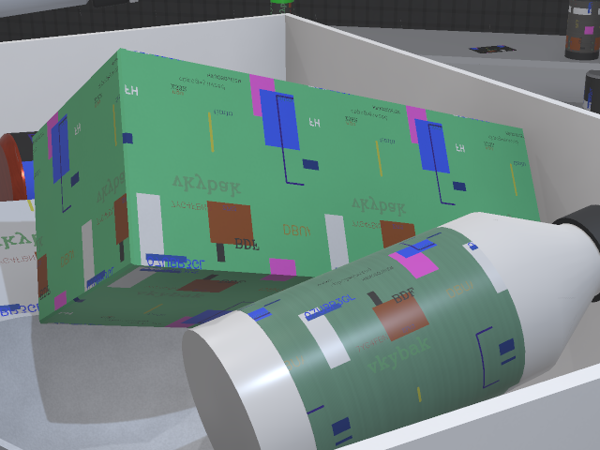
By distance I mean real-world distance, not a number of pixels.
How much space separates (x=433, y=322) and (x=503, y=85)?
17.6cm

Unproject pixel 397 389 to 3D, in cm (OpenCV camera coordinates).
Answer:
(2.7, 4.5, 27.8)

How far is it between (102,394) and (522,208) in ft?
0.583

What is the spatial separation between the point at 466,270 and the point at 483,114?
165mm

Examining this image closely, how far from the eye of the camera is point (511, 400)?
19.7 centimetres

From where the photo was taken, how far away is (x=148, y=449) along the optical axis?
0.357m

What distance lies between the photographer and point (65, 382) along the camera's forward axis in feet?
1.183

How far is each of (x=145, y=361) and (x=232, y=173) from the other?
9.3cm

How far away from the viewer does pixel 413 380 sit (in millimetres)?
280

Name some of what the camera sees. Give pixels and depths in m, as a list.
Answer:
- bottle (396,334): 0.279 m

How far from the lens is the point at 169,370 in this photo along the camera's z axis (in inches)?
14.93

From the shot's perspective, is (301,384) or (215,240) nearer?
(301,384)

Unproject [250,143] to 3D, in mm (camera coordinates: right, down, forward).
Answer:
(-16, -27, 333)

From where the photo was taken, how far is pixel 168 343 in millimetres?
382

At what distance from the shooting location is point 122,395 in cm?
37.0

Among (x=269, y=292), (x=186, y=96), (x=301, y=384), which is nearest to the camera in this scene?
(x=301, y=384)

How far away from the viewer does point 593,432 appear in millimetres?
209

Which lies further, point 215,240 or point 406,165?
point 406,165
